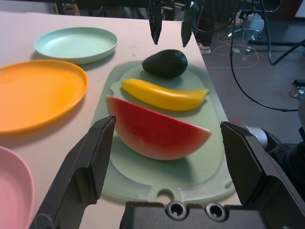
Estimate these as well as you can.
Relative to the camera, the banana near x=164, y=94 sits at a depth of 32 cm.
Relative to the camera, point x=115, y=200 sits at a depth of 21 cm.
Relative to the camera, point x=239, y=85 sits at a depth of 185 cm.
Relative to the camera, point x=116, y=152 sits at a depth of 25 cm.
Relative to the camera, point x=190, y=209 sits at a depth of 6 cm.
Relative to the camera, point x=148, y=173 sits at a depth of 23 cm.
